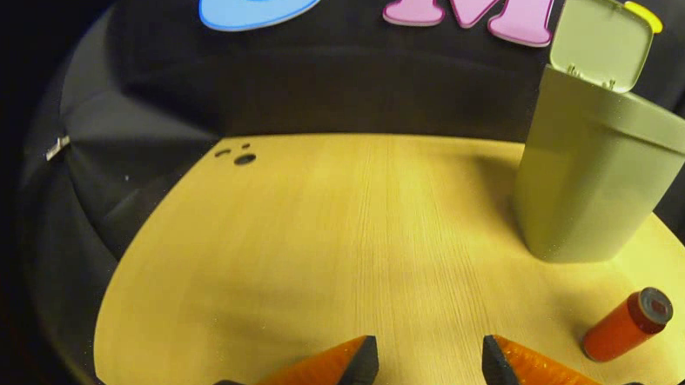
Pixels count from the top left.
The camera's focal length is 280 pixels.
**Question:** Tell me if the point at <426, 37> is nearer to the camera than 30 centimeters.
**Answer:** No

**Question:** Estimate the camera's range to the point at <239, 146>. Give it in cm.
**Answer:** I'd estimate 68.8 centimeters.

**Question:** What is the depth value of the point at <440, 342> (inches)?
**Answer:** Somewhere near 9.1 inches.

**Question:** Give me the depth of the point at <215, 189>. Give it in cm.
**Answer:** 52.6 centimeters.

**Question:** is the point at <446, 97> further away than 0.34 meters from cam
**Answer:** Yes

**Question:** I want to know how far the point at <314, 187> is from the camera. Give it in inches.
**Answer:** I'd say 19.7 inches.

